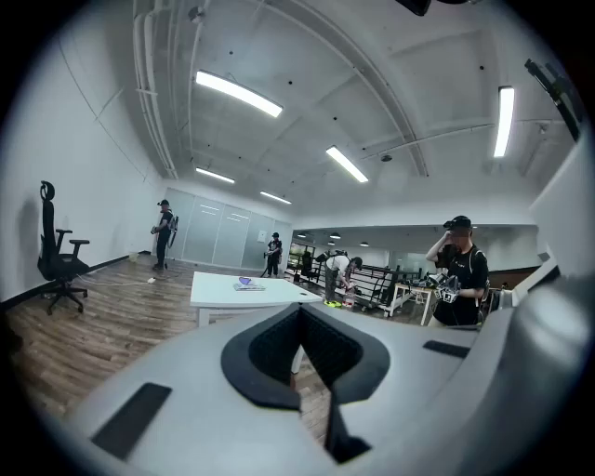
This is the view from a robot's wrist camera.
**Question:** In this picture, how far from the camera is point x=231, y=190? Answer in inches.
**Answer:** About 195.1 inches

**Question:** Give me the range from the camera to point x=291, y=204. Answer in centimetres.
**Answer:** About 650.8 centimetres

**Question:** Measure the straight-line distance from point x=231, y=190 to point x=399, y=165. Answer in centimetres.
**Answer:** About 550.1 centimetres

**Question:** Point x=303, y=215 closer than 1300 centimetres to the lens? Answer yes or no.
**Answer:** Yes

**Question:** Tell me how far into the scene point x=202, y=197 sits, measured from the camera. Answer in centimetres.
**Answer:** About 436.7 centimetres

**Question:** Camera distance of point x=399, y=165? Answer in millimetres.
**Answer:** About 2784 millimetres

